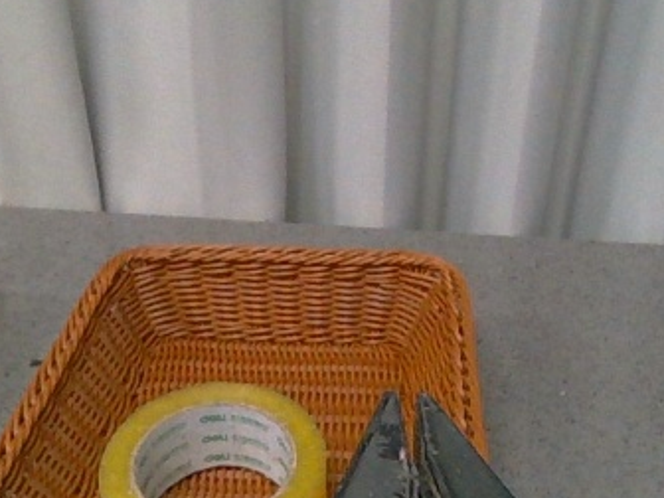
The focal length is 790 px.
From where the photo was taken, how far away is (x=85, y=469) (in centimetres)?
43.6

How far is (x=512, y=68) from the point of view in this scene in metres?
0.639

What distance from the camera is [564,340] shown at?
0.574 metres

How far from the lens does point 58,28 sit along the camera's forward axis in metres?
0.635

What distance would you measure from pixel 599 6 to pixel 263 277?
0.352 m

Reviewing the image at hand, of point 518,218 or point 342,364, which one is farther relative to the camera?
point 518,218

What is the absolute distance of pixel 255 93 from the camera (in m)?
0.657

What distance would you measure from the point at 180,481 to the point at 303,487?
0.325 feet

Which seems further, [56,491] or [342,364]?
[342,364]

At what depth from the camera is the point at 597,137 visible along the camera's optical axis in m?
0.690

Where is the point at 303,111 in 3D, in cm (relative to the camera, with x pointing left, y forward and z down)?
(2.5, 68.8, -12.0)

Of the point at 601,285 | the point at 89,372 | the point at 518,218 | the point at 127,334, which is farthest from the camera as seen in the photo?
the point at 518,218

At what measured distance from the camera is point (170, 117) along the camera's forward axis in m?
0.674

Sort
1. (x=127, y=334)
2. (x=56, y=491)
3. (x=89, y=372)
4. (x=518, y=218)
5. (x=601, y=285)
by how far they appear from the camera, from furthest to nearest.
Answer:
(x=518, y=218), (x=601, y=285), (x=127, y=334), (x=89, y=372), (x=56, y=491)

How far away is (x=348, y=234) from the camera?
716 millimetres

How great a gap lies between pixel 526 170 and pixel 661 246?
0.465ft

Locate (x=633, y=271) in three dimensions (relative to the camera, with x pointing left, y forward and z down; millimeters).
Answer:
(-252, 660, 19)

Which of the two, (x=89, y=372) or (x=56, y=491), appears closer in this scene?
(x=56, y=491)

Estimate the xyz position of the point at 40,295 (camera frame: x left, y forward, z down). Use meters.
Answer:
(0.230, 0.618, 0.037)

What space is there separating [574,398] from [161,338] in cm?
28.1

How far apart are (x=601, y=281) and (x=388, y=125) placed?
217 mm

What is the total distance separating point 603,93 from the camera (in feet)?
2.199

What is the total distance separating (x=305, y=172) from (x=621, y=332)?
303mm
